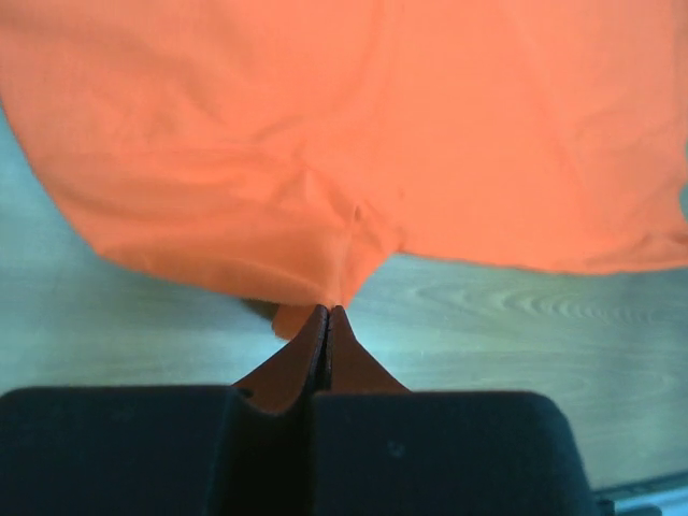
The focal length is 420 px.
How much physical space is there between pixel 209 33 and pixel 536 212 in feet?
0.946

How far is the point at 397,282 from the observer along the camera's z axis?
30.1 cm

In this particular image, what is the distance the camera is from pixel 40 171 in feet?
0.644

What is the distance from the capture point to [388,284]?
298 mm

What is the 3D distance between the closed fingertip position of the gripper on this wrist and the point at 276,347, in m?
0.124

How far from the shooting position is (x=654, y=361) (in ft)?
1.574

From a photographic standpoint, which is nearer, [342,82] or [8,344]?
[8,344]

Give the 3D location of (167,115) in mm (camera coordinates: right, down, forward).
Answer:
(-96, -78, 222)

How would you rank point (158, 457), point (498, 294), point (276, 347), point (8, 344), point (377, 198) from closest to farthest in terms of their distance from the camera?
1. point (158, 457)
2. point (8, 344)
3. point (276, 347)
4. point (377, 198)
5. point (498, 294)

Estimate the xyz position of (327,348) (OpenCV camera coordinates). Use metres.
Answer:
(-0.005, 0.021, 0.105)

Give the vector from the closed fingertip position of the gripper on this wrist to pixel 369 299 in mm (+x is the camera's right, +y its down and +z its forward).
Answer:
(22, 6, 142)

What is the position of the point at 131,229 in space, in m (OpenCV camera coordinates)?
(-0.111, -0.017, 0.216)

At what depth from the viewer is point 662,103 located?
44.4 cm

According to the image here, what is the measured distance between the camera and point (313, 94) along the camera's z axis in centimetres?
26.0

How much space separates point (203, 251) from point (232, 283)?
0.94 inches

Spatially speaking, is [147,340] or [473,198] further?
[473,198]

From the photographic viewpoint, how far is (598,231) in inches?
16.09

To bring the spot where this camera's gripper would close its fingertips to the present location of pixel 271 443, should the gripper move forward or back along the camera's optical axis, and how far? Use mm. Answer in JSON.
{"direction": "back", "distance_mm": 102}

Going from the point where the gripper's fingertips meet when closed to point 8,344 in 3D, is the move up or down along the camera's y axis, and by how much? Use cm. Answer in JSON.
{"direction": "down", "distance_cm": 2.0}

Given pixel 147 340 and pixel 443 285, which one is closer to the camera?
pixel 147 340

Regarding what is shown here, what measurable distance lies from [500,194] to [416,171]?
8.7 cm

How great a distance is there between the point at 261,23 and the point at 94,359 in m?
0.207

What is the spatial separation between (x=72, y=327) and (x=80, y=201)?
6.3 centimetres

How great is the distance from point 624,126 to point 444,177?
239 mm

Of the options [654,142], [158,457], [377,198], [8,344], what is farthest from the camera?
[654,142]

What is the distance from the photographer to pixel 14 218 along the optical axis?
19.5cm

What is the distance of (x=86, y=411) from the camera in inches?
1.27
